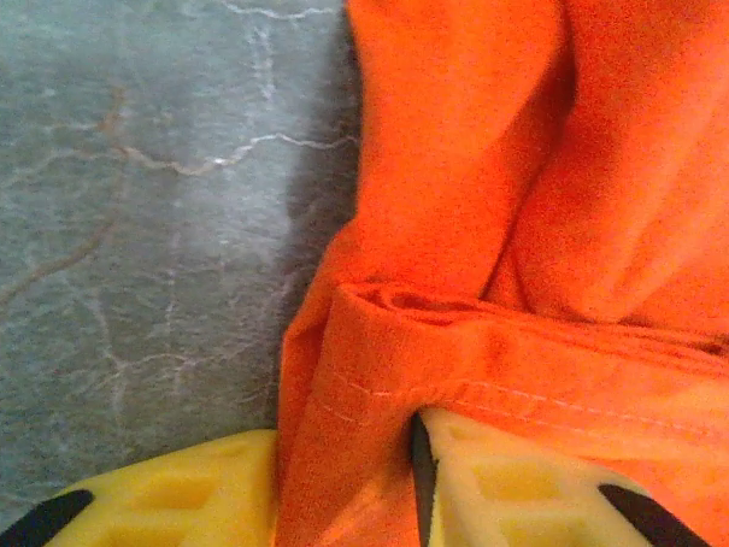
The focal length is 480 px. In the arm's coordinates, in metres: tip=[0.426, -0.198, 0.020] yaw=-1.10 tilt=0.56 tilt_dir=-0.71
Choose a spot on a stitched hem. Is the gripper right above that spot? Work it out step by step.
Stitched hem: pixel (536, 390)
Going straight down, the gripper lands at: (343, 434)
Gap right in the image ≈ 0.033 m
Gap up in the image ≈ 0.008 m
Image right, in the arm's axes = (cos(yaw), sin(yaw)) = (cos(-1.10), sin(-1.10)) = (0.454, -0.891)
Image up, in the arm's axes = (-sin(yaw), cos(yaw)) = (0.891, 0.454)
Move = gap right · image right + gap up · image up = 0.033 · (0.454, -0.891) + 0.008 · (0.891, 0.454) = (0.022, -0.026) m
Target = tip + move = (0.426, -0.198) + (0.022, -0.026) = (0.448, -0.224) m
Length of the move = √(0.022² + (-0.026)²) = 0.034 m
Lined up (within 0.02 m)? 0.034 ≥ 0.02, so no
